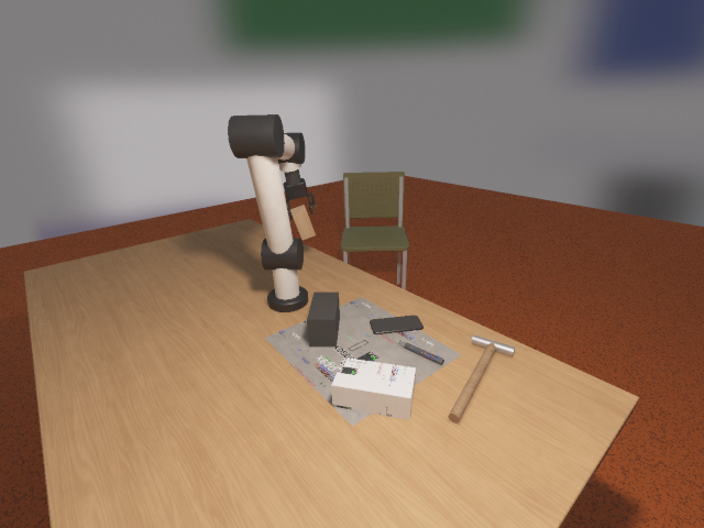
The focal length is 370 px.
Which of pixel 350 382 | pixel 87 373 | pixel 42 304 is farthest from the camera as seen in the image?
pixel 42 304

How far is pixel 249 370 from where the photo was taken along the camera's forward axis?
97.9 centimetres

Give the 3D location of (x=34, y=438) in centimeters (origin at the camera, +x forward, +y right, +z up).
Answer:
(163.2, -138.9, -76.3)

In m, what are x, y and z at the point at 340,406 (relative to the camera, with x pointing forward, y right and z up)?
(0.848, -0.026, -0.324)

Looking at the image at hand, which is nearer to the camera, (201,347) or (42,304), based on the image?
(201,347)

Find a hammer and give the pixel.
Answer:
[477, 373]

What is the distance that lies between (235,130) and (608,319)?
2.479m

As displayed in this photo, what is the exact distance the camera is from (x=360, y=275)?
1.478 meters

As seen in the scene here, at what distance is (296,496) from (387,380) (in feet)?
0.962

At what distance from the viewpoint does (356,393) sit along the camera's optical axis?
819 millimetres

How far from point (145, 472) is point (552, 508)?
0.741 metres

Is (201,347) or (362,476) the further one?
(201,347)

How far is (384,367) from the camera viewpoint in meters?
0.876

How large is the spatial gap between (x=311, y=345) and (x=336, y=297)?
163 mm

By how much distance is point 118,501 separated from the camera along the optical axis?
666mm

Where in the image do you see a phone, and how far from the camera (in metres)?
(396, 325), 1.137 metres

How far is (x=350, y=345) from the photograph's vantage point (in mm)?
1061

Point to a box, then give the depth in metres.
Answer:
(374, 387), 0.817 metres

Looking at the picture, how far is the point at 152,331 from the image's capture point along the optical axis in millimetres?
1156

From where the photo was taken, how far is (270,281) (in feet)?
4.776
